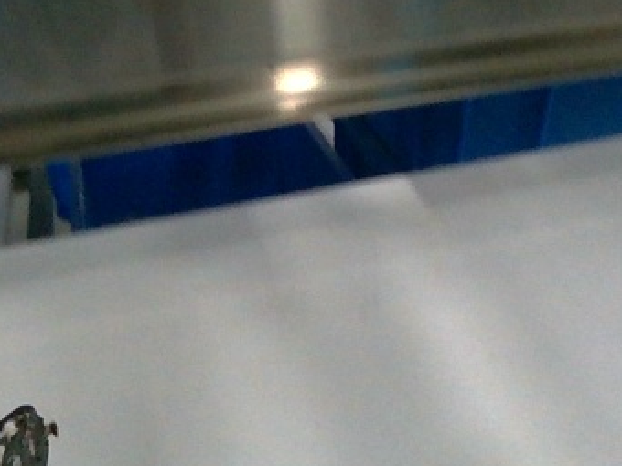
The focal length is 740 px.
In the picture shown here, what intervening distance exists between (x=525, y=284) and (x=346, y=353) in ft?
0.37

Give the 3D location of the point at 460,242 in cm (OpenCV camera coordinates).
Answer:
(8.7, 0.6, 43.7)

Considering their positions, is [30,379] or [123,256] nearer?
[30,379]

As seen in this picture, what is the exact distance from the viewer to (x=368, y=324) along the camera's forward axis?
38.8 centimetres

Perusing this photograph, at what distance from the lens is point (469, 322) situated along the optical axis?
1.280 ft

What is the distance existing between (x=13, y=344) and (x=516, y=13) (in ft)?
1.02

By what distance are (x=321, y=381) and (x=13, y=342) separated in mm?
160

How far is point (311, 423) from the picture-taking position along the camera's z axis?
0.34 m

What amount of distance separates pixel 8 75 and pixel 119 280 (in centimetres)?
12.9

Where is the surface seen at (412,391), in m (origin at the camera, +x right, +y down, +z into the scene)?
(0.049, 0.077, 0.356)

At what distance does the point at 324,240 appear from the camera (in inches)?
17.18

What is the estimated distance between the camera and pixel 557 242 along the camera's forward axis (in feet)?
1.44

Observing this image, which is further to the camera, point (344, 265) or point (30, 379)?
point (344, 265)

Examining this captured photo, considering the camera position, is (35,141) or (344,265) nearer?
(35,141)

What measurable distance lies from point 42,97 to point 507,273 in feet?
0.86

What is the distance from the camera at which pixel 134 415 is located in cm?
34.3

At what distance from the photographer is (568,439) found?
33.6 centimetres

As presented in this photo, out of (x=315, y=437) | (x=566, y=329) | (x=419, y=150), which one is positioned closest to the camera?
(x=315, y=437)

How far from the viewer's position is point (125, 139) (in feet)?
1.20

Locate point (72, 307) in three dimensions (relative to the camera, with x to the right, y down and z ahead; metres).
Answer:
(-0.129, 0.041, 0.394)

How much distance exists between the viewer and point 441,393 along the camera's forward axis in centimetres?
35.5

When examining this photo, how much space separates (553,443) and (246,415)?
141 mm

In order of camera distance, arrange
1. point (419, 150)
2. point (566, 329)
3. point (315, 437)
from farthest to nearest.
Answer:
point (419, 150) → point (566, 329) → point (315, 437)
